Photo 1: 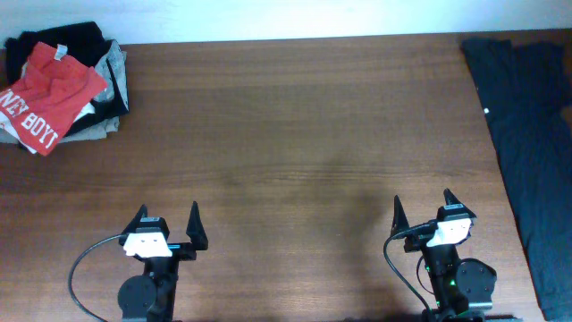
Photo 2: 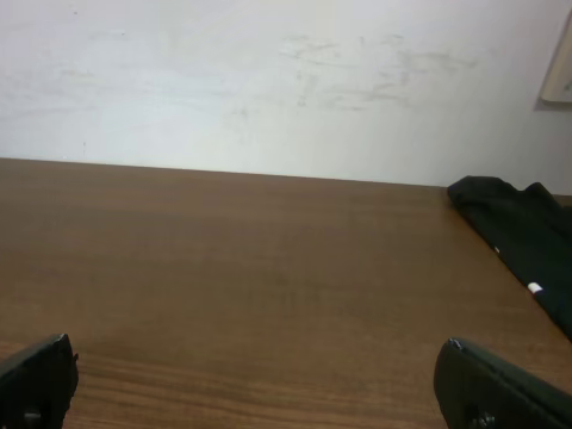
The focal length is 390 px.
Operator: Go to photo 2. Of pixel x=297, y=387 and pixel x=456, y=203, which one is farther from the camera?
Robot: Pixel x=456, y=203
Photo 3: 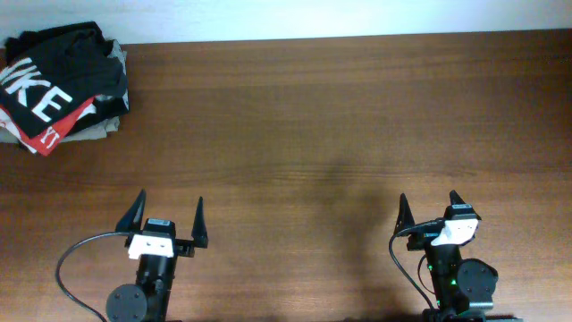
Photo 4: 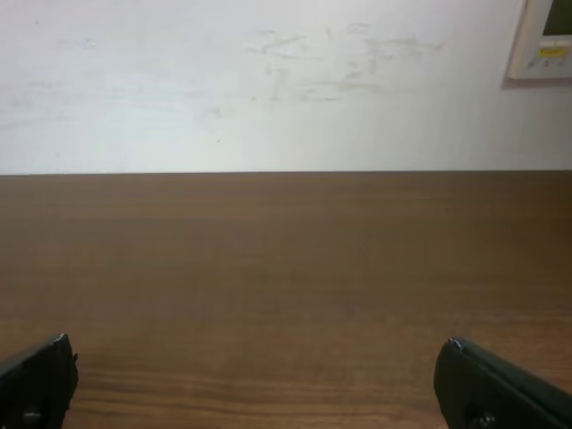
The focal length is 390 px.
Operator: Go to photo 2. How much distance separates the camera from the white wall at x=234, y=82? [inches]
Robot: 22.3 inches
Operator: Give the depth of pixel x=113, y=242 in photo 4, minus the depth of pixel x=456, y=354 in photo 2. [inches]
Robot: 14.1 inches
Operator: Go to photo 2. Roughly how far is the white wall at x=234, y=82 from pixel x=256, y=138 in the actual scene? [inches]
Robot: 3.6 inches
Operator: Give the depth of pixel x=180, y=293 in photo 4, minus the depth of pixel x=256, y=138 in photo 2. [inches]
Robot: -9.2 inches
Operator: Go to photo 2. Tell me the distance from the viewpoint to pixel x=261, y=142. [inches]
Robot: 24.0 inches
